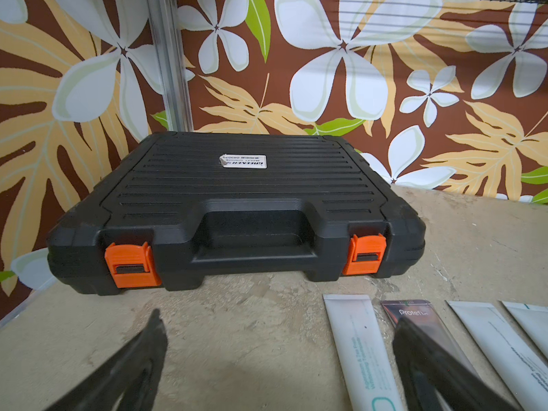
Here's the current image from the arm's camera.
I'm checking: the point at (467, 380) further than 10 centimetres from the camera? no
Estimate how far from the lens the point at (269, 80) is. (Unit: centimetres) approximately 44.9 centimetres
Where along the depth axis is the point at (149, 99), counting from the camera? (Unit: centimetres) approximately 43.2 centimetres
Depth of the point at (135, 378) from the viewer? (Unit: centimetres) approximately 7.8 centimetres
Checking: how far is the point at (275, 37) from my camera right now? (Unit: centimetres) approximately 40.9 centimetres
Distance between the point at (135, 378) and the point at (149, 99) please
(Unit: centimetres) approximately 46.4 centimetres
